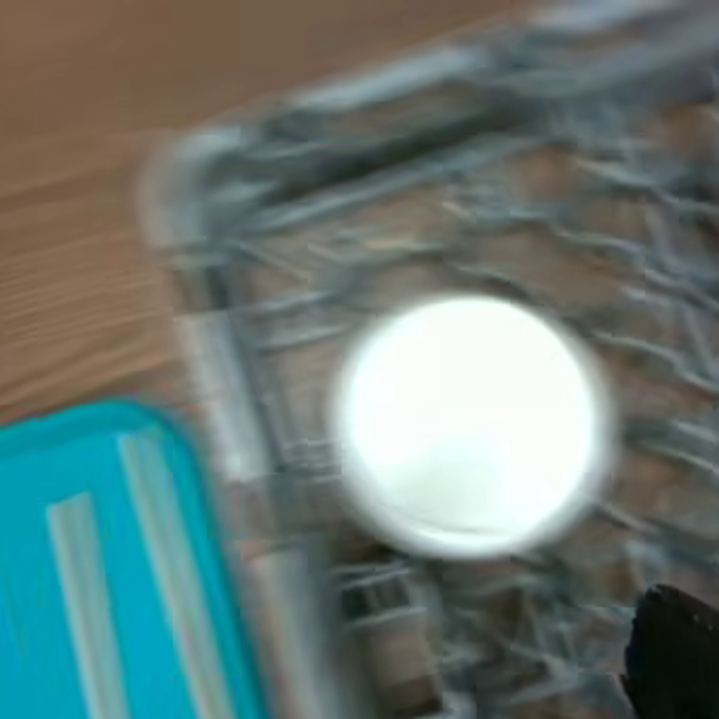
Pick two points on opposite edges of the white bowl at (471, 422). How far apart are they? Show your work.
Physical size ≈ 9.8 cm
Edge pixels: (452, 296), (493, 557)
Apparent size = √((493 − 452)² + (557 − 296)²) = 264 px
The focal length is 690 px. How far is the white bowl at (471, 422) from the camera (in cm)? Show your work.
Distance = focal length × physical size / apparent size = 690 × 9.8 / 264 = 25.6 cm
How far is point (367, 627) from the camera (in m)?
0.33
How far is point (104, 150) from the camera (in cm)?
38.2
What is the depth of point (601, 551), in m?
0.32
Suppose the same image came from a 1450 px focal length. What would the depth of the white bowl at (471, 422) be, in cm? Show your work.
Distance = focal length × physical size / apparent size = 1450 × 9.8 / 264 = 53.8 cm
